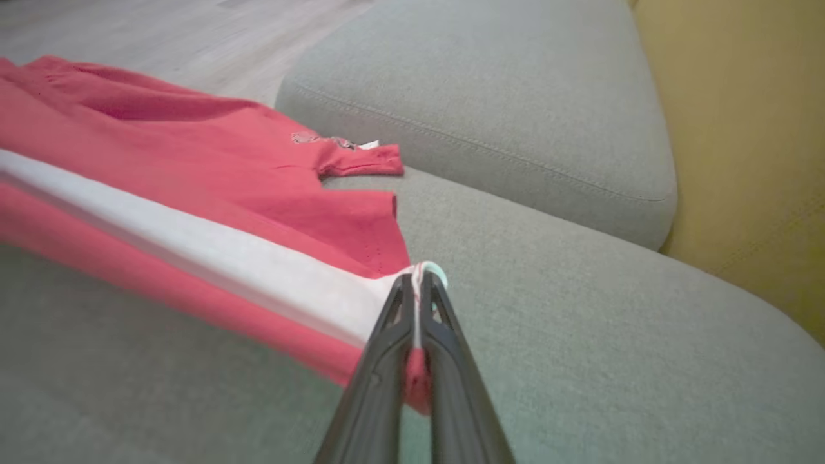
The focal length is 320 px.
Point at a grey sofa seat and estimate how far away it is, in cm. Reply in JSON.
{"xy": [499, 84], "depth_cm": 41.3}
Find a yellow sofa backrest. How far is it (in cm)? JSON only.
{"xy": [735, 50], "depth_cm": 41.6}
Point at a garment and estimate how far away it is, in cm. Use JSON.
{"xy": [301, 269], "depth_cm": 14.2}
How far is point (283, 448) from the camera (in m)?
0.135
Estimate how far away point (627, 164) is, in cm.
37.8
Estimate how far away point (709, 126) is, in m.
0.416
